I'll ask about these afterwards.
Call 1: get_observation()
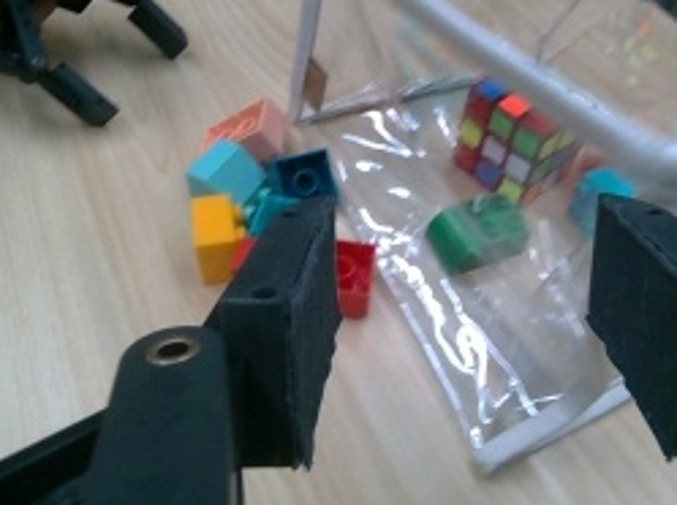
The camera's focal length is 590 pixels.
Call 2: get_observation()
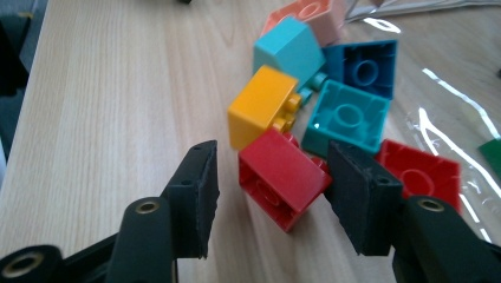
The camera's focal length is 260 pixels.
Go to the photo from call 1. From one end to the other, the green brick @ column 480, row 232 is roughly 5.3 cm.
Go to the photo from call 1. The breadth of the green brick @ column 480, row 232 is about 3.5 cm.
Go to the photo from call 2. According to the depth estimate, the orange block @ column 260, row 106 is 10.9 cm from the camera.
